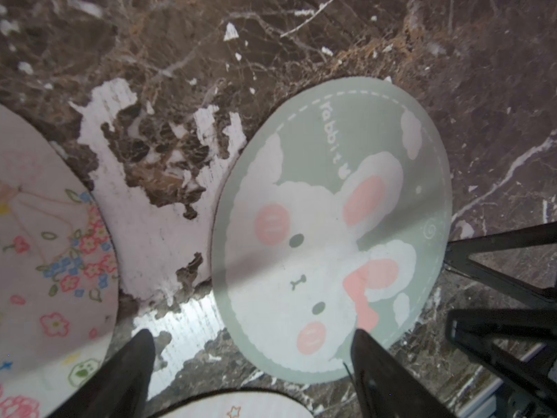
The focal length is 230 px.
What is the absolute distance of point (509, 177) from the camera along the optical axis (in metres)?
0.21

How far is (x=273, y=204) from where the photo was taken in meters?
0.13

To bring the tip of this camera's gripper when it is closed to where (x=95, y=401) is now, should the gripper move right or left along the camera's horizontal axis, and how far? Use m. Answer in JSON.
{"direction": "left", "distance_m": 0.037}

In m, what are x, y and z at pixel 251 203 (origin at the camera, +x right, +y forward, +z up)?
(-0.015, 0.120, 0.002)

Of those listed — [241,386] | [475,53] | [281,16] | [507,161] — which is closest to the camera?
[281,16]

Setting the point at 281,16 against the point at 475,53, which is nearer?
the point at 281,16

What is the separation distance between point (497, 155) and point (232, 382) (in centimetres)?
24.6

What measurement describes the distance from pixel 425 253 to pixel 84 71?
223 millimetres

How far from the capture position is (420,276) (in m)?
0.19

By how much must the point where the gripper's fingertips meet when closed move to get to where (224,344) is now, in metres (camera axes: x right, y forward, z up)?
(-0.020, 0.034, -0.021)

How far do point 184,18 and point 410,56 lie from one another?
0.13 meters

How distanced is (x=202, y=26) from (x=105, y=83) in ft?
0.15

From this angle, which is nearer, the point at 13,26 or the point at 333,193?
the point at 13,26

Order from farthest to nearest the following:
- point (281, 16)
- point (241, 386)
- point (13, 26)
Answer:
point (241, 386)
point (281, 16)
point (13, 26)

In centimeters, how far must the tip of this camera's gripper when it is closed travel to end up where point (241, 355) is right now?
5.1

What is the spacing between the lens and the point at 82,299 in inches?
3.61

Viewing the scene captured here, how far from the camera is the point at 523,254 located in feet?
0.82

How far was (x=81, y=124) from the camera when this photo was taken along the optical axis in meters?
0.08

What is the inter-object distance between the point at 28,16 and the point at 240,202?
10.1 centimetres

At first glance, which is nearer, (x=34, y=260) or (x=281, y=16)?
(x=34, y=260)

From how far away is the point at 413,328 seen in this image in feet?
0.65

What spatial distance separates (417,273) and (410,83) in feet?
0.40

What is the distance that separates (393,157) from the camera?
0.15 meters

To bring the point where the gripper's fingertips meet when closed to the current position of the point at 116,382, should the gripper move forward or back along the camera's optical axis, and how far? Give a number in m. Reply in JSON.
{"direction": "back", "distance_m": 0.031}

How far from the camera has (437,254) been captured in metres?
0.19

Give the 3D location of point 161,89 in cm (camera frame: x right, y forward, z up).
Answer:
(-5.0, 9.3, 4.7)

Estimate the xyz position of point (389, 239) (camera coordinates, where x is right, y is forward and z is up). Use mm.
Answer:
(73, 166, -19)
